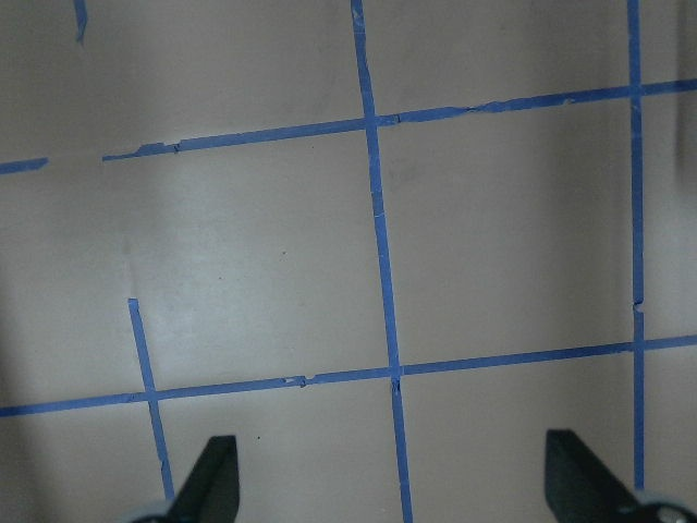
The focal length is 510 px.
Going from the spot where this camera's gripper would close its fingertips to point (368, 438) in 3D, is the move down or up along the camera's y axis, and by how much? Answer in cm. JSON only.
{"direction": "down", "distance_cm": 12.2}

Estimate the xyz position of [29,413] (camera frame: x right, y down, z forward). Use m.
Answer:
(-0.328, 0.156, 0.516)

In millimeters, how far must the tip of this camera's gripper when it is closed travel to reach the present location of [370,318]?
332

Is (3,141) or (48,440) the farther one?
(48,440)

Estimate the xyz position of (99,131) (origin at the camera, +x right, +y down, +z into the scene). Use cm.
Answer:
(-23.0, -12.0, 46.4)

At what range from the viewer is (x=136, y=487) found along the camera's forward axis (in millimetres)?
530

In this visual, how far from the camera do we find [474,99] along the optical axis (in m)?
0.454

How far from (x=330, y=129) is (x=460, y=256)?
16.9 centimetres

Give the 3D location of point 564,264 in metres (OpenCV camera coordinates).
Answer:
(0.202, 0.002, 0.480)

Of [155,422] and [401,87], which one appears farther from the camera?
[155,422]

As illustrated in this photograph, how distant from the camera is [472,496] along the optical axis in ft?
1.723

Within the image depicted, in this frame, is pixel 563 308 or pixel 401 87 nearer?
pixel 401 87

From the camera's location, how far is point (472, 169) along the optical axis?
46.5 centimetres

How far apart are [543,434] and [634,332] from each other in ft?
0.439

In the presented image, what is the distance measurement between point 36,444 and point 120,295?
18.9cm

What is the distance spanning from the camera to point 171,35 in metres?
0.448

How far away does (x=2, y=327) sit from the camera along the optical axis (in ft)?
1.639

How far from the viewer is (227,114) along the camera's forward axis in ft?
1.510

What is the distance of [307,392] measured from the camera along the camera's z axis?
0.507 metres

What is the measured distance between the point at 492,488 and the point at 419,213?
296 millimetres

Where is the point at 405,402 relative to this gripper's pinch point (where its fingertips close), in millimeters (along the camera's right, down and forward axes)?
(43, 84, 347)

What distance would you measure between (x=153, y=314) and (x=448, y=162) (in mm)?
317

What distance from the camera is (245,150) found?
46.5 centimetres

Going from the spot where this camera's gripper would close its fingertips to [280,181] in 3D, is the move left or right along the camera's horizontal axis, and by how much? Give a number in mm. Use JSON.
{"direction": "left", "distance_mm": 77}

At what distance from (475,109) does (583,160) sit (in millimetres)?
110
